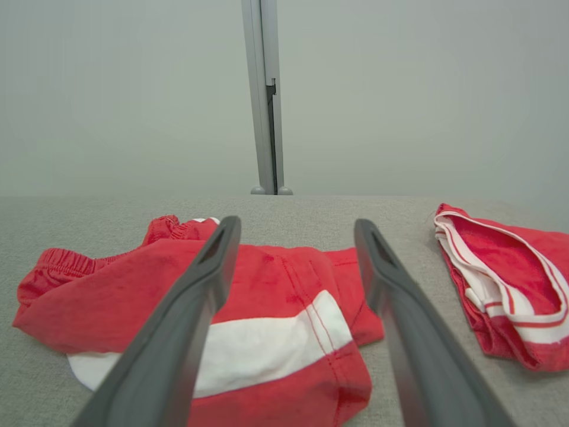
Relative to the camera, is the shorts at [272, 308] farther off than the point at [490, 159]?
Nope.
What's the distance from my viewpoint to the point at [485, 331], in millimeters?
205
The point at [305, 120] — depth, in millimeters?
641
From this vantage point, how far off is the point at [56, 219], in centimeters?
40.3
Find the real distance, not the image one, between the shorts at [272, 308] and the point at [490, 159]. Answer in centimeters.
67.4
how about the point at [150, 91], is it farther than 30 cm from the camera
Yep.
